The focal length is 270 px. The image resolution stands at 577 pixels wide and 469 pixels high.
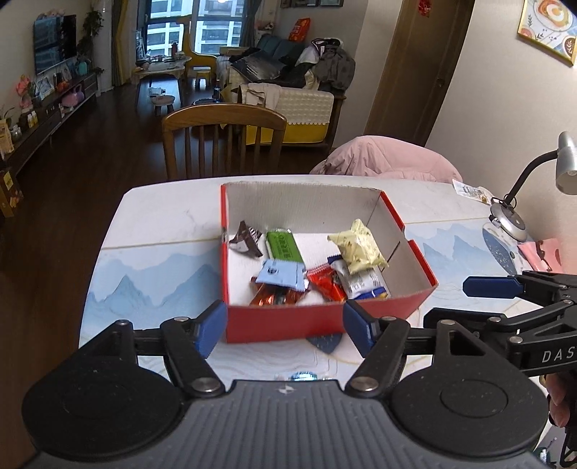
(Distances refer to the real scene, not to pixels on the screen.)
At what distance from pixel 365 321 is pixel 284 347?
0.27m

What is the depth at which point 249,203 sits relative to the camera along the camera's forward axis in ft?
1.43

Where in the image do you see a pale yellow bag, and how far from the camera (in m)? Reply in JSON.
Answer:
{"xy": [359, 247], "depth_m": 0.364}

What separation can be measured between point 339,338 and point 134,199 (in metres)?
0.48

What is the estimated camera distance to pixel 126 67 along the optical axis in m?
3.26

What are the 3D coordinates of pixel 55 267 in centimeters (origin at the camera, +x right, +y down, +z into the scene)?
(-130.7, 15.3, 111.6)

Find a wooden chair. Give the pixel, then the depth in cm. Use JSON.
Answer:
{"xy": [225, 114], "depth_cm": 88.2}

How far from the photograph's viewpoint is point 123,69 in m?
3.22

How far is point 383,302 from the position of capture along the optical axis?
305mm

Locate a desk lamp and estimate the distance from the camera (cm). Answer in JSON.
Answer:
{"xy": [512, 217], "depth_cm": 69.1}

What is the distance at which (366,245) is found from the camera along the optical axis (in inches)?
14.33

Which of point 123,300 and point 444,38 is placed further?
point 444,38

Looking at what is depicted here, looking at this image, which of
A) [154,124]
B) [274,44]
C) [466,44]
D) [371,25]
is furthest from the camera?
[274,44]

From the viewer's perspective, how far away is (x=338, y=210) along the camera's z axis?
482 millimetres

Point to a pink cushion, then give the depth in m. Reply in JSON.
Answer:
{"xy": [382, 159], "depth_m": 0.869}

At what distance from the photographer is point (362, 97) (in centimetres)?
201.8

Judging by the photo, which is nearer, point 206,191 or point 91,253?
point 206,191

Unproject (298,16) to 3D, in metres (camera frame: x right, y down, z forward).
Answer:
(0.161, -2.795, 2.503)

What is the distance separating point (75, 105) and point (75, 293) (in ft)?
9.45

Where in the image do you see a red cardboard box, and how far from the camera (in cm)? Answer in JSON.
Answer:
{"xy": [289, 323], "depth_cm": 30.9}

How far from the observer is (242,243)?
1.426 feet

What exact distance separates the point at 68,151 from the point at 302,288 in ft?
9.31

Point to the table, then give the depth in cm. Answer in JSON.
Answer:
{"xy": [152, 274], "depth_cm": 39.3}
